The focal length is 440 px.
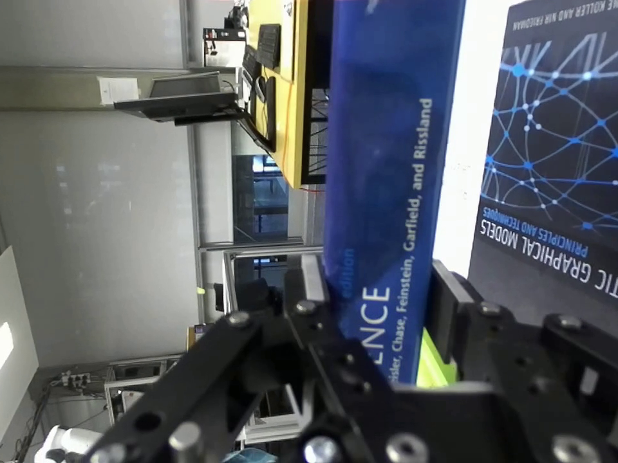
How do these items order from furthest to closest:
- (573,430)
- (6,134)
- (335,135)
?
(6,134)
(335,135)
(573,430)

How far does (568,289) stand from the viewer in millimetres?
275

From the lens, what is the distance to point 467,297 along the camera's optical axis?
0.440 ft

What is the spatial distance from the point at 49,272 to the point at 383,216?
456.2 centimetres

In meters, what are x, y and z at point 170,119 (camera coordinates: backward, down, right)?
(-1.403, -0.364, -0.449)

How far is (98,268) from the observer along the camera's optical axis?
406.9cm

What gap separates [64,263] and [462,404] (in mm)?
4530

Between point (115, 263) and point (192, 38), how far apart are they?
2.156 meters

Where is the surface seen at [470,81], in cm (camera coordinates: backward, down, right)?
(-38.0, -12.7, 13.6)

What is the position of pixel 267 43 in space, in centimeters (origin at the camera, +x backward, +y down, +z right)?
(-158.9, -68.3, -15.1)

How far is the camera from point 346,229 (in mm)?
137

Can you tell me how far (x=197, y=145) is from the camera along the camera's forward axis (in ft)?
13.002

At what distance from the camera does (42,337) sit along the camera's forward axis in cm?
415.0

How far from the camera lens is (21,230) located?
3798 millimetres

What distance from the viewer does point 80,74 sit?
3.440m

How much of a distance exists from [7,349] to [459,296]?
3676mm

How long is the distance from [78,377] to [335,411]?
501.2 centimetres

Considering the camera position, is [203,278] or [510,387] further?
[203,278]

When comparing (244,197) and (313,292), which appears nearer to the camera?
(313,292)

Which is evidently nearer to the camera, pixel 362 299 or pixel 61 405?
pixel 362 299

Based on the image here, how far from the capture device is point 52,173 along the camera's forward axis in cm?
371.5

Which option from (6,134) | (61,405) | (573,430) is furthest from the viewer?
(61,405)

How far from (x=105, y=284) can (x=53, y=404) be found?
1.371m
